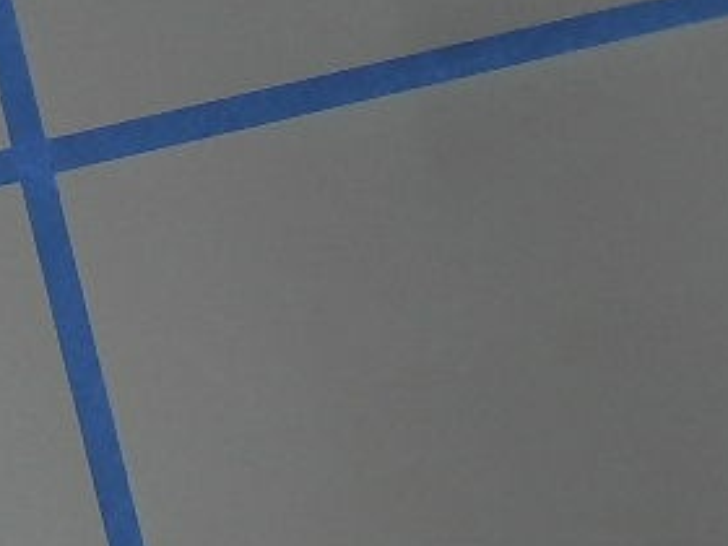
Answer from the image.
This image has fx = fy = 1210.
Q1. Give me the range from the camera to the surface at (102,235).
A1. Approx. 0.344 m

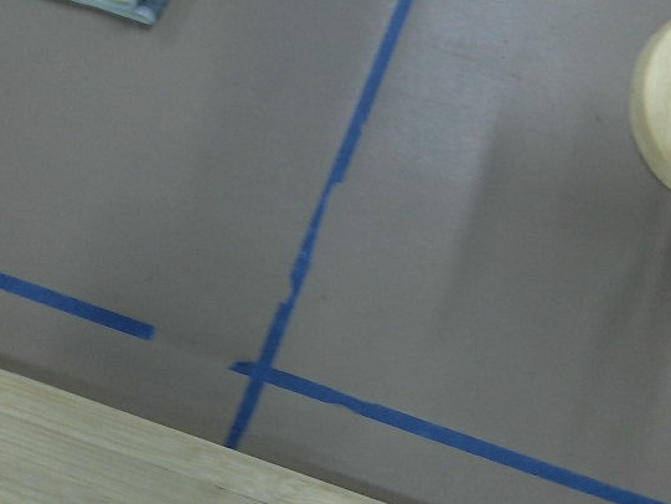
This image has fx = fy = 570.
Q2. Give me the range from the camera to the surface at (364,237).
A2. Approx. 0.372 m

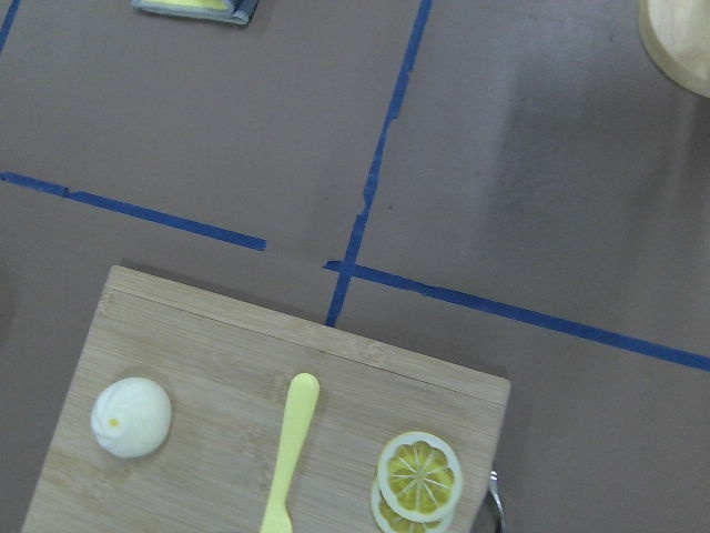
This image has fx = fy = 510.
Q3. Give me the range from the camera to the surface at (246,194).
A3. Approx. 0.436 m

